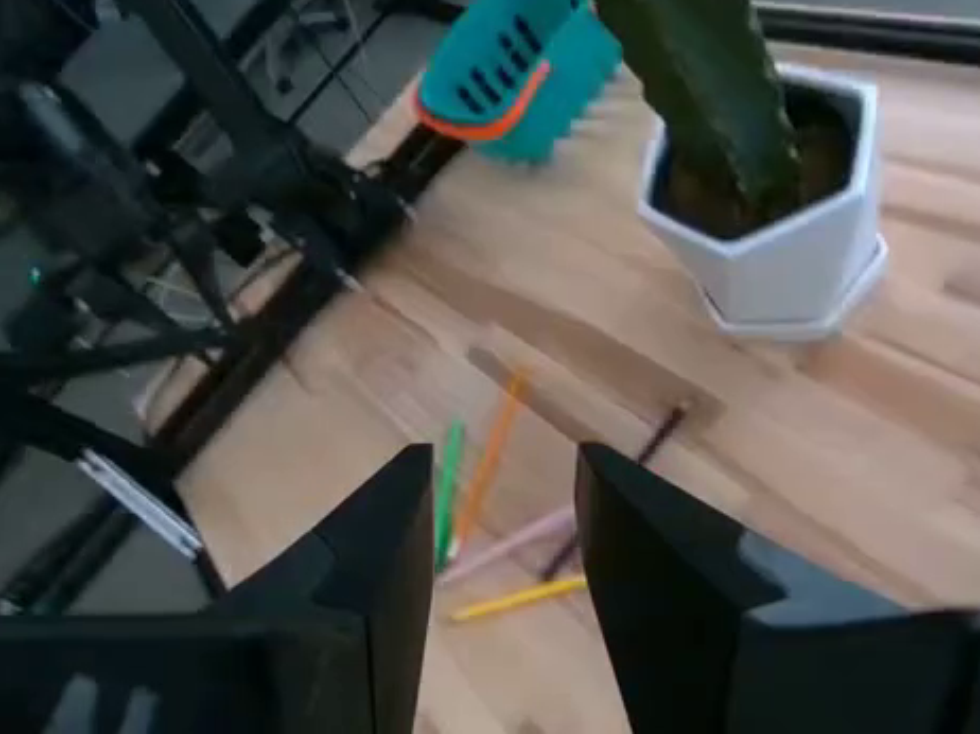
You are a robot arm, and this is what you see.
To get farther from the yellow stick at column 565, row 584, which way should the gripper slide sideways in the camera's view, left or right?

left

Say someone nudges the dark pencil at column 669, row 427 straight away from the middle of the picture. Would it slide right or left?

right

